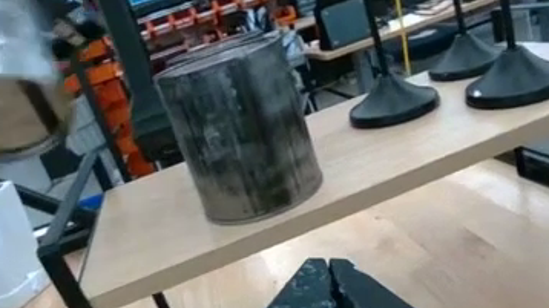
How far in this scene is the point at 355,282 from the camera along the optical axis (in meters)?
0.09

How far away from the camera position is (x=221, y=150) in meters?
0.27

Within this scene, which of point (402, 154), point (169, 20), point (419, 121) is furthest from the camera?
point (169, 20)

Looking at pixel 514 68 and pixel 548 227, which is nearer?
pixel 514 68

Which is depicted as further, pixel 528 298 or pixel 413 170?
pixel 528 298

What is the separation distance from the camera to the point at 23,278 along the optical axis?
0.63 metres

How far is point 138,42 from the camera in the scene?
71.8cm

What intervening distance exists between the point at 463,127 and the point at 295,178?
117mm

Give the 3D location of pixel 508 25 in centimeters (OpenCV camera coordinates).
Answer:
(15.4, -8.4, 33.2)

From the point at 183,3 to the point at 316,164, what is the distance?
2314mm

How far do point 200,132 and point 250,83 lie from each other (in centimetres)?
3.8

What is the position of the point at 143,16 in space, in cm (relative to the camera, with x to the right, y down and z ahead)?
(-63.2, -65.9, 244.2)

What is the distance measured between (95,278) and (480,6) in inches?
124.43

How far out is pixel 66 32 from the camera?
17.40 inches

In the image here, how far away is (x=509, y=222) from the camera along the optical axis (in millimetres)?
459

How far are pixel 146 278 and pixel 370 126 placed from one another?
195 mm

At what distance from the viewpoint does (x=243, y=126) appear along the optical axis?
26.2 centimetres

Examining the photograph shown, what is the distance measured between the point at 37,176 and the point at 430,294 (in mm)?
4419

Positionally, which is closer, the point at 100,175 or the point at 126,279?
the point at 126,279

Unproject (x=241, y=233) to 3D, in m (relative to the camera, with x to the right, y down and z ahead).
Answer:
(-0.018, 0.044, 0.268)

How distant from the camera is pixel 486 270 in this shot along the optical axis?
1.328 feet

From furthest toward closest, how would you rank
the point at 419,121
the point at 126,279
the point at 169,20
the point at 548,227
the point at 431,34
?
the point at 431,34 > the point at 169,20 > the point at 548,227 > the point at 419,121 > the point at 126,279

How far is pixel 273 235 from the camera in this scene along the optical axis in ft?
0.87
